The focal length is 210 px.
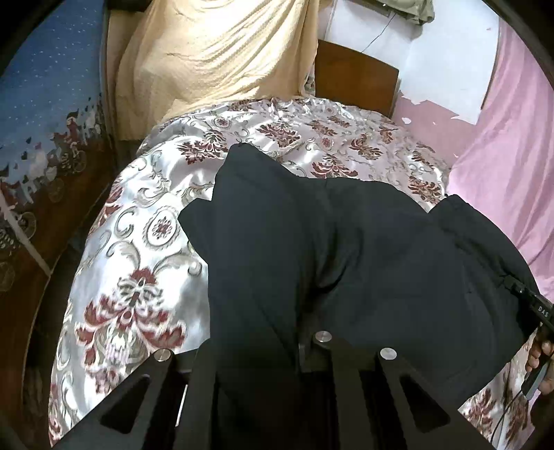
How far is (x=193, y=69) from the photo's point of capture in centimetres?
78.1

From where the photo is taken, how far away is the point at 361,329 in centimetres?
11.5

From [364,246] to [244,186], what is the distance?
10.1 cm

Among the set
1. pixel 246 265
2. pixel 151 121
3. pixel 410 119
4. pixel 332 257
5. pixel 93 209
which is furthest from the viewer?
pixel 410 119

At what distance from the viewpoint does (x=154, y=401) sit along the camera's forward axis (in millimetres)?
38

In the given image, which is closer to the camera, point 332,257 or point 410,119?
point 332,257

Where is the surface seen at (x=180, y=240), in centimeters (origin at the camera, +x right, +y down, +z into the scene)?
(-14.4, 2.1, 29.8)

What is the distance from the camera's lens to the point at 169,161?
15.78 inches

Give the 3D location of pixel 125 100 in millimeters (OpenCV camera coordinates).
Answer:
(-796, -685, 781)

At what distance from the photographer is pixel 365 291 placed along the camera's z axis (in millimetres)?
130

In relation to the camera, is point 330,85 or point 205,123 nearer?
point 205,123

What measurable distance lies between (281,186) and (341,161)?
53.9cm

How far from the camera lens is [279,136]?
2.131ft

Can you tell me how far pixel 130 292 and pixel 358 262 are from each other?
26.2 cm

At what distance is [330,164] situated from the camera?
599mm

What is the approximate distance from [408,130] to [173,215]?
1.66m

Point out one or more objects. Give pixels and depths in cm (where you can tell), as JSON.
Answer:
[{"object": "floral bedspread", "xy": [138, 277], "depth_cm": 23.7}, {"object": "cream drape", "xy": [215, 58]}, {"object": "dark garment", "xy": [364, 260], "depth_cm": 14.2}]

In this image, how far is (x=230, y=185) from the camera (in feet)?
0.54
